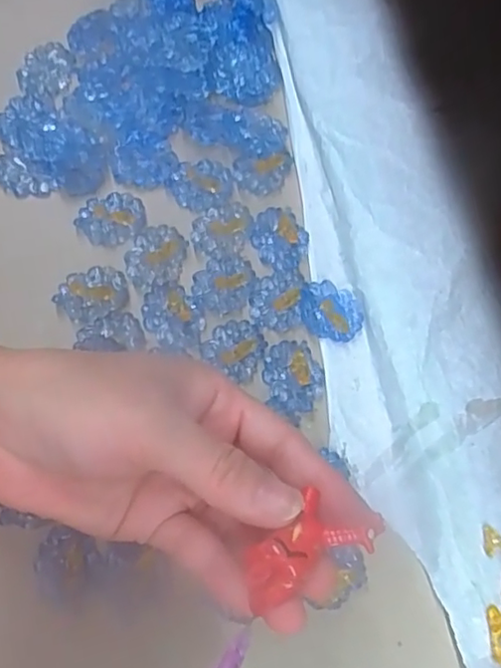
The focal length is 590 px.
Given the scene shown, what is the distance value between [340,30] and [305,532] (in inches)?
12.31

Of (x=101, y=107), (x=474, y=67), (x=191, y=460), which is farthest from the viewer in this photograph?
(x=474, y=67)

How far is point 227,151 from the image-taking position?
35.1cm

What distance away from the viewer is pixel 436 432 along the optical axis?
0.30 meters

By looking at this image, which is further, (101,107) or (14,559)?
(101,107)

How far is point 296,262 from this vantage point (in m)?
0.34

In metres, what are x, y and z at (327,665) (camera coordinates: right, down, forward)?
(0.036, 0.156, 0.274)

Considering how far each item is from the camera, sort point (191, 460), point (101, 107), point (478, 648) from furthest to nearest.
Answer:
1. point (101, 107)
2. point (478, 648)
3. point (191, 460)

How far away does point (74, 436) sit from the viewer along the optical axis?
7.15 inches

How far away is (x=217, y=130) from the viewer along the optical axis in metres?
0.35

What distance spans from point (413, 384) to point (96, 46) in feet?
0.90

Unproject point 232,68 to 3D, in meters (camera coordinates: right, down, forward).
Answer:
(-0.011, -0.161, 0.360)

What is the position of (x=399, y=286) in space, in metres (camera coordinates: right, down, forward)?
(0.081, -0.026, 0.324)

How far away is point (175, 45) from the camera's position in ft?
1.17

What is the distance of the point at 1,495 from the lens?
19.3 centimetres

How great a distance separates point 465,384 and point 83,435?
0.685 feet

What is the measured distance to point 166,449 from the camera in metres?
0.18

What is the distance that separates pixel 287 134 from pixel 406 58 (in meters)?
0.09

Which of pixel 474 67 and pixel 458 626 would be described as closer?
pixel 458 626

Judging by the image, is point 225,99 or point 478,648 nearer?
point 478,648

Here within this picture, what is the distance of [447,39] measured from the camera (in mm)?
379

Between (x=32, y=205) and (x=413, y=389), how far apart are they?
234 millimetres
